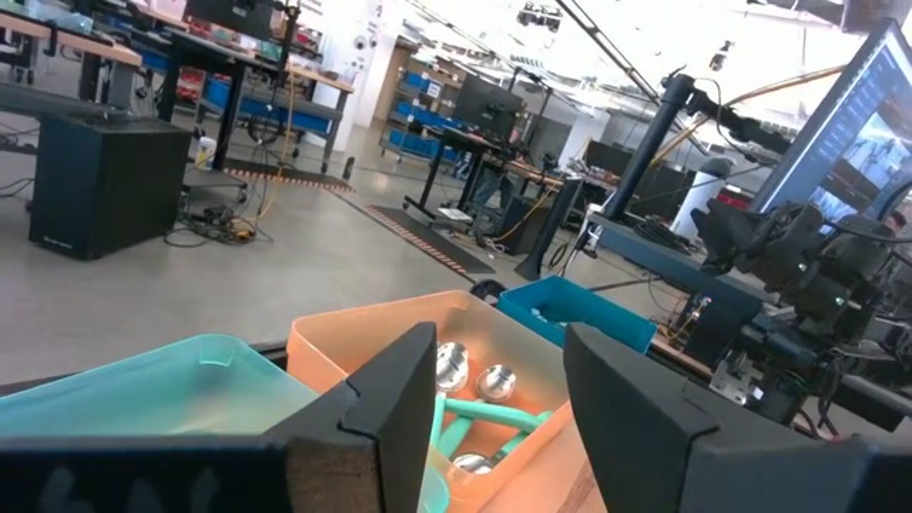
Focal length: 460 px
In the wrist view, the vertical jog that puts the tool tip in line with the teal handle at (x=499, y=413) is 20.9 cm down.
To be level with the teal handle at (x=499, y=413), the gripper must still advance 23.9 cm.
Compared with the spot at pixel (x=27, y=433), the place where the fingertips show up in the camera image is higher.
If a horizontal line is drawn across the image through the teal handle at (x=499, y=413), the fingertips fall above it.
